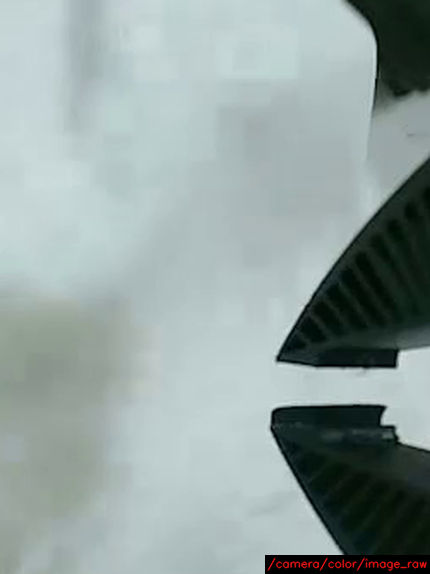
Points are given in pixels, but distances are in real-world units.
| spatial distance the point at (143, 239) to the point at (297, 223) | 36 millimetres |
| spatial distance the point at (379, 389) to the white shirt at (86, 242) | 72 millimetres |
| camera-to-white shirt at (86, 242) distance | 159 millimetres |
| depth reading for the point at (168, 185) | 168 millimetres |
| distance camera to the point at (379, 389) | 173 millimetres |
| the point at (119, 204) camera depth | 163 millimetres |
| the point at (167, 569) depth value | 149 millimetres |
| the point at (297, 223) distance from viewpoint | 175 millimetres |
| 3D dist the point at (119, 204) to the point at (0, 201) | 24 millimetres |
